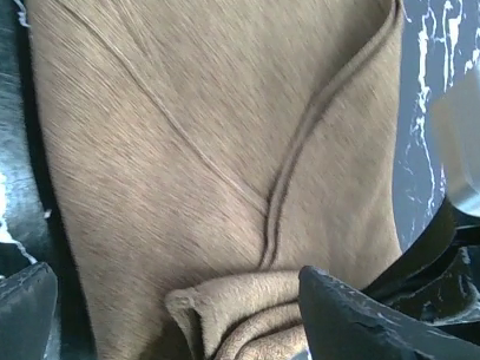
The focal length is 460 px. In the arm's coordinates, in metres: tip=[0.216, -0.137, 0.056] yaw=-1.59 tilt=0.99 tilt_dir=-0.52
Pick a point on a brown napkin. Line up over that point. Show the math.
Brown napkin: pixel (216, 65)
Going straight down, the gripper lands at: (119, 261)
Offset right in the picture ~ 0.052 m
Offset up in the picture ~ 0.087 m
Picture right, in the arm's axes = (cos(yaw), sin(yaw)) = (cos(-1.59), sin(-1.59)) = (-0.019, -1.000)
Picture up, in the arm's axes = (-sin(yaw), cos(yaw)) = (1.000, -0.019)
Move = offset right * picture right + offset up * picture up = 0.052 * (-0.019, -1.000) + 0.087 * (1.000, -0.019) = (0.086, -0.054) m
Target = tip + move = (0.216, -0.137) + (0.086, -0.054) = (0.302, -0.191) m
Length of the move = sqrt(0.086**2 + (-0.054)**2) = 0.102 m
Lined up to begin with (within 0.02 m)? 0.102 >= 0.02, so no
